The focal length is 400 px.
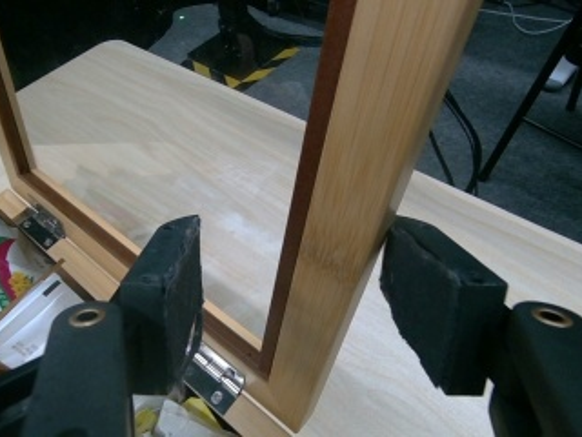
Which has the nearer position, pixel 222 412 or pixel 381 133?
pixel 381 133

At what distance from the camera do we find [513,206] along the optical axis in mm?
1090

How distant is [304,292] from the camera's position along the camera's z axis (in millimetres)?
115

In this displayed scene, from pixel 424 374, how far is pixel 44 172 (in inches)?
9.94

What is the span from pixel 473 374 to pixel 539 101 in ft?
4.934

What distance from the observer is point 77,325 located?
63mm

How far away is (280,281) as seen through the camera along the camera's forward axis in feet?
0.394

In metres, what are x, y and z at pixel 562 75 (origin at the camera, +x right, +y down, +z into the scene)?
(0.861, -0.455, 1.328)

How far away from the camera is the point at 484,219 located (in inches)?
11.97

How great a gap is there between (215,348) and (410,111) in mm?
135

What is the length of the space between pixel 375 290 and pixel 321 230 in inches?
7.24

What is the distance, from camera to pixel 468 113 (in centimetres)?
130.1

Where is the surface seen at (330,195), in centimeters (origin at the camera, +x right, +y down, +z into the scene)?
(0.8, -0.5, 8.9)

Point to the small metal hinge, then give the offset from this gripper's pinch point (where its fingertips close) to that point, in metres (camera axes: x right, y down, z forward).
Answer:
(213, 377), offset (-0.033, 0.061, 0.055)

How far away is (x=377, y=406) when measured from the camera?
22.9 cm

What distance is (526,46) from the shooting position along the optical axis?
149.0cm

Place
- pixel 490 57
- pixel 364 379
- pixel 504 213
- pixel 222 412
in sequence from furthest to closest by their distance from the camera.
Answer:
pixel 490 57 > pixel 504 213 > pixel 364 379 > pixel 222 412

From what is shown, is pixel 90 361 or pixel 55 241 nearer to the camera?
pixel 90 361
